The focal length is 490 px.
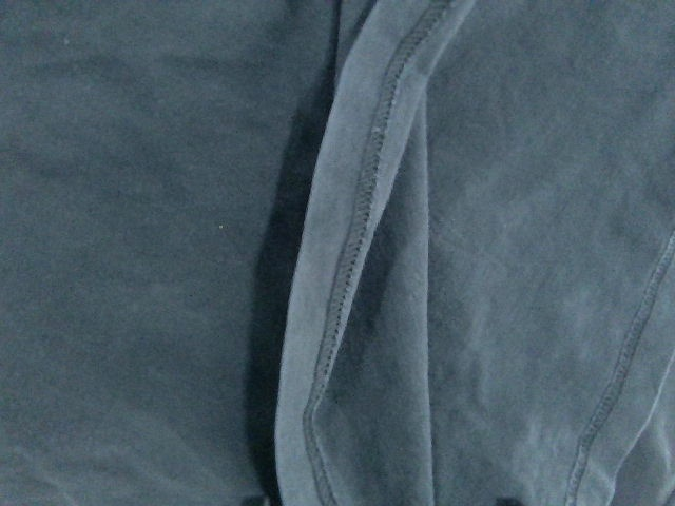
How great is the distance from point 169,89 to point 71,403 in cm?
11.3

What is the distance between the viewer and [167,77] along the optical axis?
0.17m

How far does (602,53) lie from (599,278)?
9.6 cm

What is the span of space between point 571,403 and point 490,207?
8.8 centimetres

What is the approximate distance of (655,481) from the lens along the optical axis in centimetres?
20.4

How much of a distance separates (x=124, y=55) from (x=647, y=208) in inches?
8.53

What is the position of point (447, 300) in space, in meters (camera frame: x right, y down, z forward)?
(0.042, 0.019, 0.189)

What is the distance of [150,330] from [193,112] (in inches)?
3.10

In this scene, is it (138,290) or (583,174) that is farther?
(583,174)

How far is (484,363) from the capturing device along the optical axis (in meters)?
0.19

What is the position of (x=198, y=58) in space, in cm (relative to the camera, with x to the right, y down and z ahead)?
(-5.0, -6.9, 17.3)

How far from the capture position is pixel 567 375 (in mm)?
201

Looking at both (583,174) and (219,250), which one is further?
(583,174)

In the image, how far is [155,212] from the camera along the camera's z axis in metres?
0.17

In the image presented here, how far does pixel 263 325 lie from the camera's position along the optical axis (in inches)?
6.96

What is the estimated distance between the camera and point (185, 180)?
6.83 inches

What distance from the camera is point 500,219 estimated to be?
196 millimetres

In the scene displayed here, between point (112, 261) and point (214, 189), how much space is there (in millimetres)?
43

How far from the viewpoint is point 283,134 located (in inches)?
7.02

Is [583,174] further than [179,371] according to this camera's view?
Yes

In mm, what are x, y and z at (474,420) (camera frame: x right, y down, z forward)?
(53, 66, 191)
